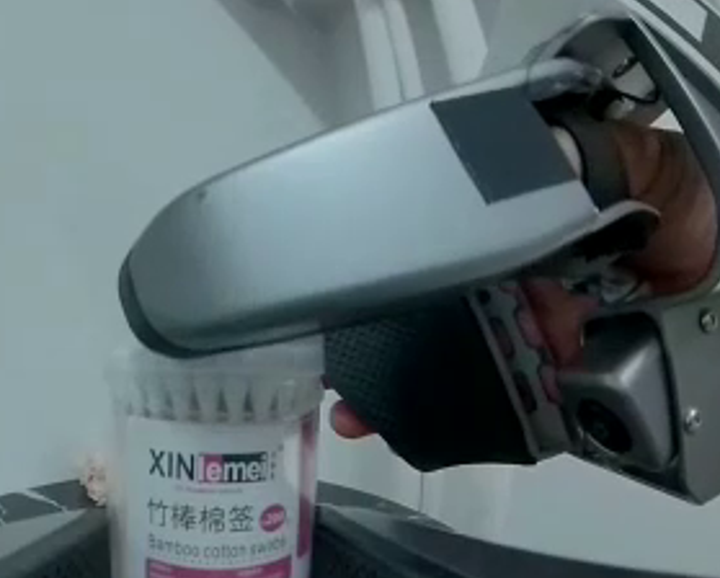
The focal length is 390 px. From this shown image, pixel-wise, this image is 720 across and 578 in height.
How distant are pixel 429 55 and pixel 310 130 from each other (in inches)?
17.27

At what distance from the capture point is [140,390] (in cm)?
6.6

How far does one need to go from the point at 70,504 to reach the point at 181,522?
63.5cm

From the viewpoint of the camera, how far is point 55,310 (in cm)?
56.0

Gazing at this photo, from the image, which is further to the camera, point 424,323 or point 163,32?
point 163,32

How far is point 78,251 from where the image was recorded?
610 mm

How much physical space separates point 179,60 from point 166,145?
0.27m

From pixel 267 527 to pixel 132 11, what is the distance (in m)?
1.16

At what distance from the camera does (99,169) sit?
0.67m

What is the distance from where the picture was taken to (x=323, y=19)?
55.40 inches

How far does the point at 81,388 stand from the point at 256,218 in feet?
2.43

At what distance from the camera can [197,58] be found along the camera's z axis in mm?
920

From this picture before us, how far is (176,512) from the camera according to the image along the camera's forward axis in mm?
64

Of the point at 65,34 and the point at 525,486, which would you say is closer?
the point at 65,34

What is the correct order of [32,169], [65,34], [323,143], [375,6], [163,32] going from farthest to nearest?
[375,6] > [163,32] > [65,34] > [32,169] > [323,143]

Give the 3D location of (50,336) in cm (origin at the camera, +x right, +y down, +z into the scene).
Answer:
(-54.5, 8.0, 54.6)

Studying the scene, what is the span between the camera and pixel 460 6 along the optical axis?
0.87 metres

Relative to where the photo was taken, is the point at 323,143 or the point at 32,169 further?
the point at 32,169

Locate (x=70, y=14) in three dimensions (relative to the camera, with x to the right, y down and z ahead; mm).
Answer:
(-588, -665, 633)

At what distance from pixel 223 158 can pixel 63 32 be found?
493 millimetres

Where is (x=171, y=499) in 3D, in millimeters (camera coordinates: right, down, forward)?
(-35, 43, 65)

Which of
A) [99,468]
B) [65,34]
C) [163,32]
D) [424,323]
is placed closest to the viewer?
[424,323]

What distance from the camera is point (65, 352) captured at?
1.859 ft
